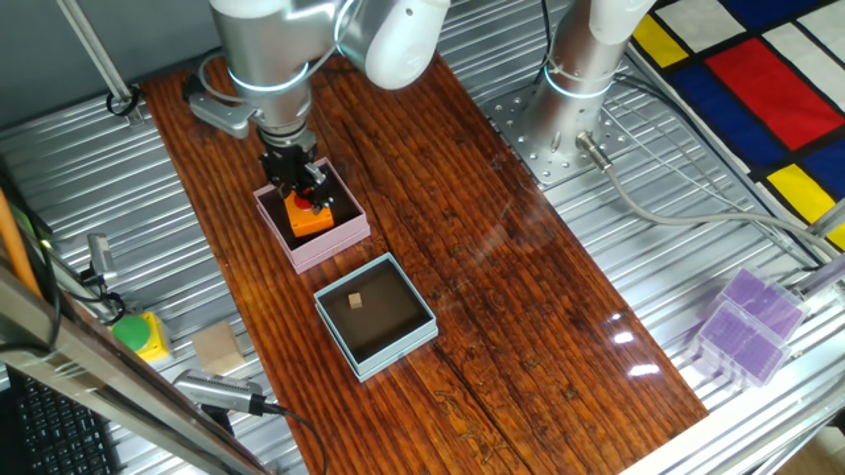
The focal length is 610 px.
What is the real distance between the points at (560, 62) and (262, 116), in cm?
52.7
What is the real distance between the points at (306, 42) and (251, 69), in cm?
7.3
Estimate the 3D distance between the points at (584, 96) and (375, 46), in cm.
52.0
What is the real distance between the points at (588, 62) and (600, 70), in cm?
3.1
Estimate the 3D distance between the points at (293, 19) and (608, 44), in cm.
52.9
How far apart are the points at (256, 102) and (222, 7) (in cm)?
14.4
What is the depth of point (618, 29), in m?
0.948
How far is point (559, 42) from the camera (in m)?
1.025
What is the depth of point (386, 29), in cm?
68.4
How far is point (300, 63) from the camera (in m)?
0.761
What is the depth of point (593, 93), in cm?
108.0
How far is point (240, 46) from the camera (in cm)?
70.2
